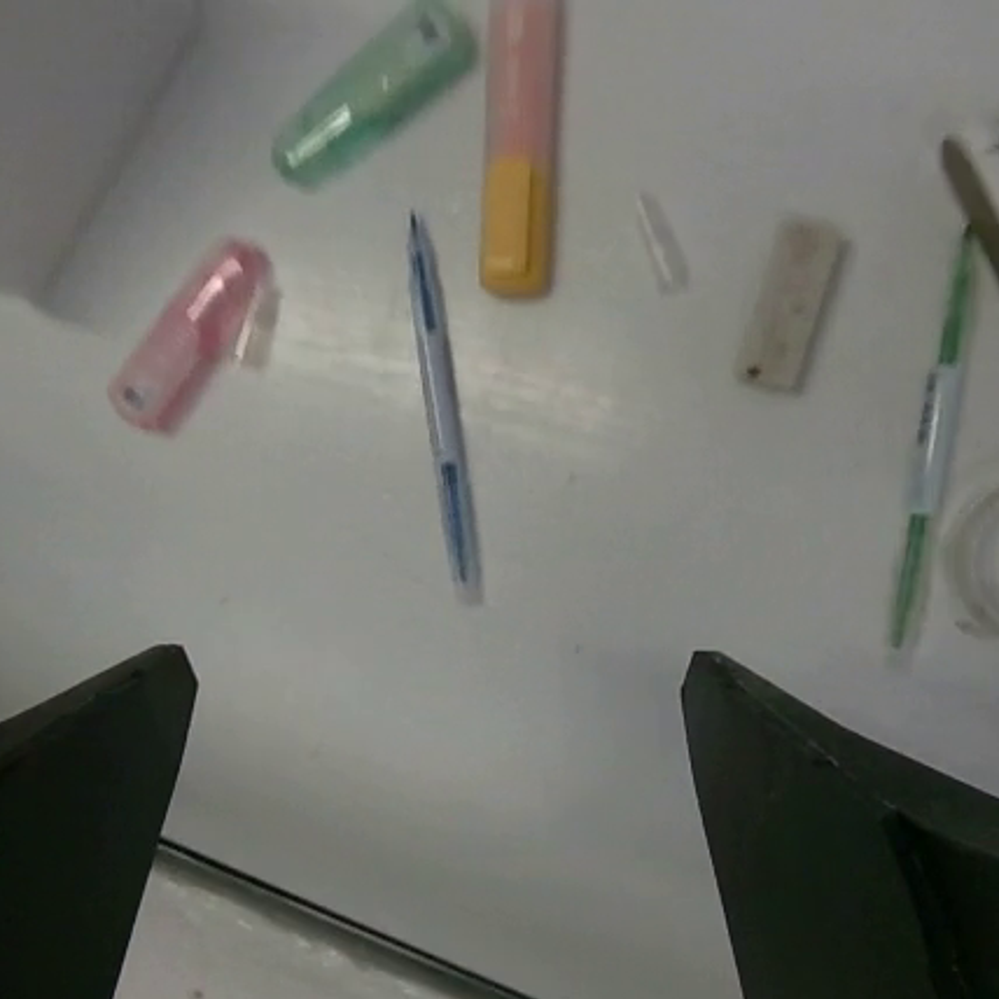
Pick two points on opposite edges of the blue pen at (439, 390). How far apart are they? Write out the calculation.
True size: about 14.7 cm
Edge pixels: (415, 213), (469, 601)
Apparent size = sqrt((469 - 415)^2 + (601 - 213)^2) = 392 px
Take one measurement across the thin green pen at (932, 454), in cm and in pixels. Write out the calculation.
True size: about 13.8 cm
Edge pixels: (898, 650), (972, 232)
Apparent size = sqrt((972 - 898)^2 + (650 - 232)^2) = 424 px
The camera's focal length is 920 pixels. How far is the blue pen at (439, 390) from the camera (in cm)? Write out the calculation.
Distance from the camera = focal length * true size / apparent size = 920 * 14.7 / 392 = 34.5 cm
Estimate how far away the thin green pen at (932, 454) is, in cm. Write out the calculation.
Distance from the camera = focal length * true size / apparent size = 920 * 13.8 / 424 = 29.9 cm
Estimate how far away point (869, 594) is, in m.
0.309
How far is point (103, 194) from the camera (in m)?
0.376
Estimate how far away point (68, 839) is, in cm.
10.5
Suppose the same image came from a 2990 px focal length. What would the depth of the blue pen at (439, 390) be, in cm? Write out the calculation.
Distance from the camera = focal length * true size / apparent size = 2990 * 14.7 / 392 = 112.1 cm
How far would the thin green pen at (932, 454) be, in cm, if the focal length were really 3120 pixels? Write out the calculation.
Distance from the camera = focal length * true size / apparent size = 3120 * 13.8 / 424 = 101.5 cm
